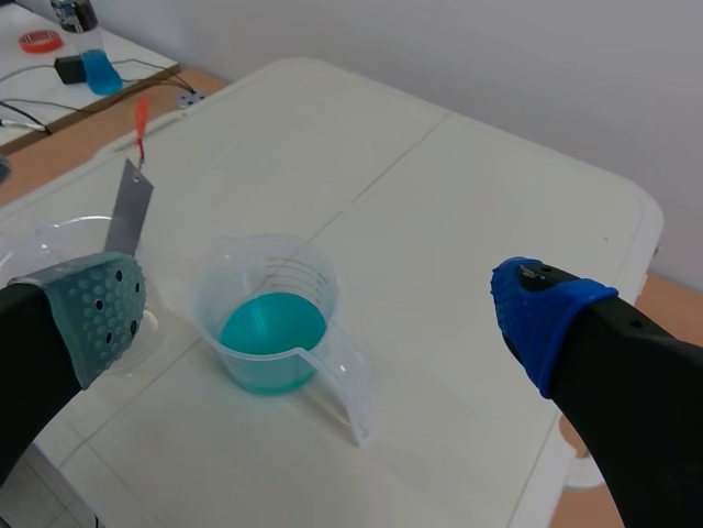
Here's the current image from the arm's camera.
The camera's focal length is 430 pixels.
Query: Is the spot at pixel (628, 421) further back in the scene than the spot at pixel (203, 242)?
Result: Nope.
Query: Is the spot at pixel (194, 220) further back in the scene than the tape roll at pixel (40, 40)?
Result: Nope.
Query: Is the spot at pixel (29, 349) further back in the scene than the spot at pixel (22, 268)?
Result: Nope.
